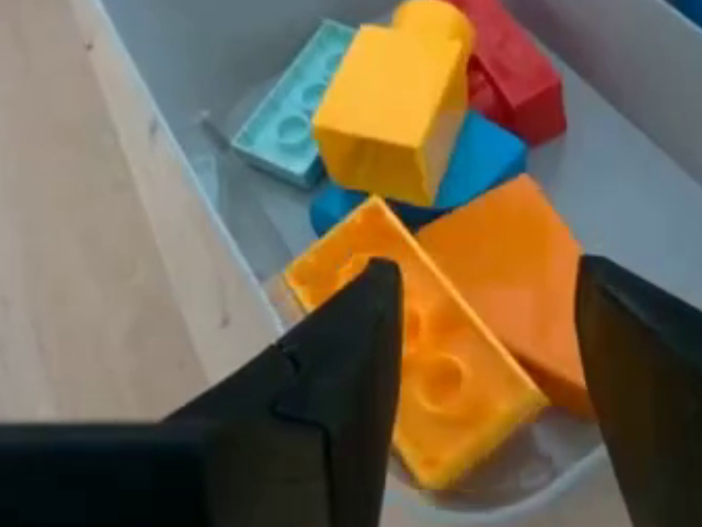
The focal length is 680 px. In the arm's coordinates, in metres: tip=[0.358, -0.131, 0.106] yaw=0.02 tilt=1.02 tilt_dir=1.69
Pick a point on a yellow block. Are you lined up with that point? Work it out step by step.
Yellow block: at (390, 105)
Spot straight below the gripper: (506, 394)
Offset right in the image ≈ -0.024 m
Offset up in the image ≈ 0.067 m
Image right, in the arm's axes = (cos(yaw), sin(yaw)) = (cos(0.02), sin(0.02)) = (1.000, 0.020)
Image up, in the arm's axes = (-sin(yaw), cos(yaw)) = (-0.020, 1.000)
Move = offset right · image right + offset up · image up = -0.024 · (1.000, 0.020) + 0.067 · (-0.020, 1.000) = (-0.025, 0.067) m
Goal = tip + move = (0.358, -0.131) + (-0.025, 0.067) = (0.333, -0.064) m
Length of the move = √((-0.025)² + 0.067²) = 0.072 m
Lined up (within 0.02 m)? 0.072 ≥ 0.02, so no
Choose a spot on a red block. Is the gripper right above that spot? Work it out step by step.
Red block: at (505, 63)
Spot straight below the gripper: (506, 394)
Offset right in the image ≈ 0.006 m
Offset up in the image ≈ 0.108 m
Image right, in the arm's axes = (cos(yaw), sin(yaw)) = (cos(0.02), sin(0.02)) = (1.000, 0.020)
Image up, in the arm's axes = (-sin(yaw), cos(yaw)) = (-0.020, 1.000)
Move = offset right · image right + offset up · image up = 0.006 · (1.000, 0.020) + 0.108 · (-0.020, 1.000) = (0.004, 0.108) m
Goal = tip + move = (0.358, -0.131) + (0.004, 0.108) = (0.362, -0.023) m
Length of the move = √(0.004² + 0.108²) = 0.108 m
Lined up (within 0.02 m)? 0.108 ≥ 0.02, so no
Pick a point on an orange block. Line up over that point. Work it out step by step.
Orange block: at (515, 300)
Spot straight below the gripper: (506, 394)
Offset right in the image ≈ 0.004 m
Offset up in the image ≈ 0.027 m
Image right, in the arm's axes = (cos(yaw), sin(yaw)) = (cos(0.02), sin(0.02)) = (1.000, 0.020)
Image up, in the arm's axes = (-sin(yaw), cos(yaw)) = (-0.020, 1.000)
Move = offset right · image right + offset up · image up = 0.004 · (1.000, 0.020) + 0.027 · (-0.020, 1.000) = (0.003, 0.027) m
Goal = tip + move = (0.358, -0.131) + (0.003, 0.027) = (0.361, -0.104) m
Length of the move = √(0.003² + 0.027²) = 0.027 m
Lined up before the move (within 0.02 m)? 0.027 ≥ 0.02, so no
